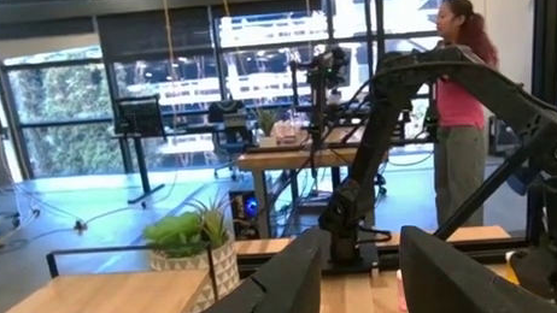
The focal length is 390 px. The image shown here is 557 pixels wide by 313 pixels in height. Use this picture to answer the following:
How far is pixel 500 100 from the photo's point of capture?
467 millimetres

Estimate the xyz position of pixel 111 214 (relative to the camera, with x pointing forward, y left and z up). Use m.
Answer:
(3.802, 1.539, -0.551)

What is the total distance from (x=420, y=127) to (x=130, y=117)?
2.93 m

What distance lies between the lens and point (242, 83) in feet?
14.19

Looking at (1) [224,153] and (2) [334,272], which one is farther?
(1) [224,153]

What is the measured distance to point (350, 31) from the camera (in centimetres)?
407.1

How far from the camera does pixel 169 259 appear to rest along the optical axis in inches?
23.10

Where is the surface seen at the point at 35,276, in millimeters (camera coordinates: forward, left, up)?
(2714, 1589, -795)

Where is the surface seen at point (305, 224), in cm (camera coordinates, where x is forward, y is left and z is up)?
(272.9, -19.6, -48.0)

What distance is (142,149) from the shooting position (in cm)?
414.1

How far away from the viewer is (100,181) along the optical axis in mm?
4624

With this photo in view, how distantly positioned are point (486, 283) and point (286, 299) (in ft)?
0.12

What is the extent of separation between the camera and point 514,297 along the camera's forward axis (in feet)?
0.20

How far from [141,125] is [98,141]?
2.901 feet

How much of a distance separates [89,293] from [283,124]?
1.85 m

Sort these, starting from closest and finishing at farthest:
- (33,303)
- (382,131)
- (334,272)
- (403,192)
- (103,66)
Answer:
1. (33,303)
2. (382,131)
3. (334,272)
4. (403,192)
5. (103,66)

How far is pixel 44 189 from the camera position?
186.07 inches

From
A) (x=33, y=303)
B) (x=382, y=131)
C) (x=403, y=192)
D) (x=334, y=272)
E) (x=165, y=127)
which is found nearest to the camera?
(x=33, y=303)

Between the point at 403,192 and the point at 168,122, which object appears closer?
the point at 403,192

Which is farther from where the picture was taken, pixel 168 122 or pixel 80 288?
pixel 168 122

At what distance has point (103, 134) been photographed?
456.0cm

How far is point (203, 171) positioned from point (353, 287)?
370.1 cm

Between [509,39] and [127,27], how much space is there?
13.064ft
